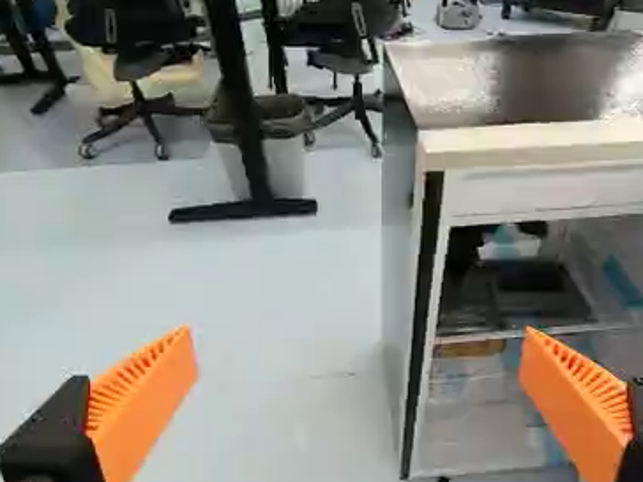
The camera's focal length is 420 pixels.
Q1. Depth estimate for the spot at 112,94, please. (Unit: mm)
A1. That's 2752 mm.

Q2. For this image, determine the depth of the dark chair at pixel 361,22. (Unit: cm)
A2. Around 161.7 cm.

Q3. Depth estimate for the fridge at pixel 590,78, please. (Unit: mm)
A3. Close to 508 mm.

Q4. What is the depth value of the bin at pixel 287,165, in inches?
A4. Close to 62.3 in.

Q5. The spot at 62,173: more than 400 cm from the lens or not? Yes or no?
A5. No

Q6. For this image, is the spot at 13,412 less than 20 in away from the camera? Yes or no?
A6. No

